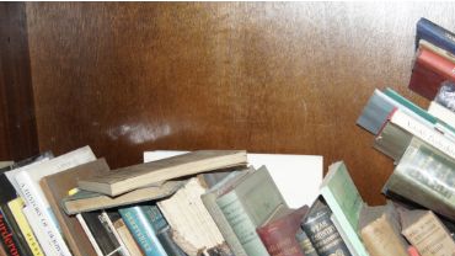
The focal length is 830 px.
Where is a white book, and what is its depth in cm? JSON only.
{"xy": [62, 250], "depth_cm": 99.8}
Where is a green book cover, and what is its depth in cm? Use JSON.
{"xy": [349, 223], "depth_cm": 95.4}
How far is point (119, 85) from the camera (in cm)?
115.5
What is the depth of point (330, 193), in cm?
94.8
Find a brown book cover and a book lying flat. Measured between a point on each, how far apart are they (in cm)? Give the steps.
Brown book cover: at (87, 252), depth ≈ 100.3 cm
Book lying flat: at (161, 171), depth ≈ 98.2 cm
Difference in the image plane ≈ 13.5 cm
Depth difference = 100.3 - 98.2 = 2.1 cm
Distance = sqrt(difference in the image plane^2 + depth difference^2) = sqrt(13.5^2 + 2.1^2) = 13.7 cm
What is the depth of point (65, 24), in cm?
114.5
